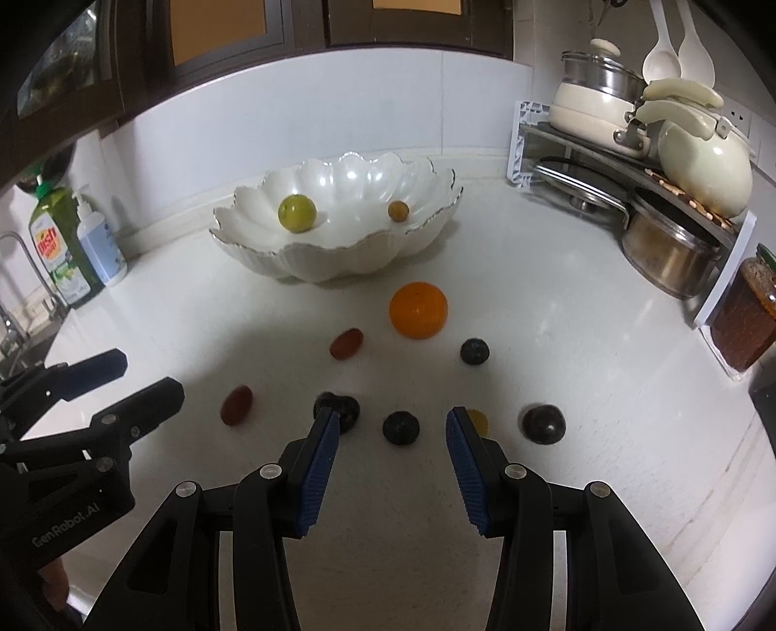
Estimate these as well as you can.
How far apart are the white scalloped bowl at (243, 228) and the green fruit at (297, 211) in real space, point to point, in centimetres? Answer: 7.2 centimetres
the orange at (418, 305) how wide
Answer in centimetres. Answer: 4.4 centimetres
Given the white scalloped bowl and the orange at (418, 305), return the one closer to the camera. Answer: the orange
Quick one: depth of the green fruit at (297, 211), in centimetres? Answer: 32.1 centimetres
